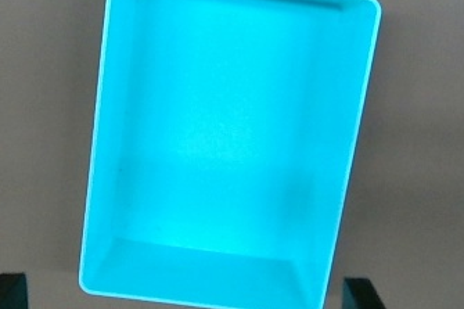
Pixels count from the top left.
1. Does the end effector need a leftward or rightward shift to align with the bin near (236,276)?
Right
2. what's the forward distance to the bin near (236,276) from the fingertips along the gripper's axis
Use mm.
382 millimeters
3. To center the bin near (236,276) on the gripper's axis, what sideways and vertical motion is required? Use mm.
Right by 26 millimeters / down by 178 millimeters
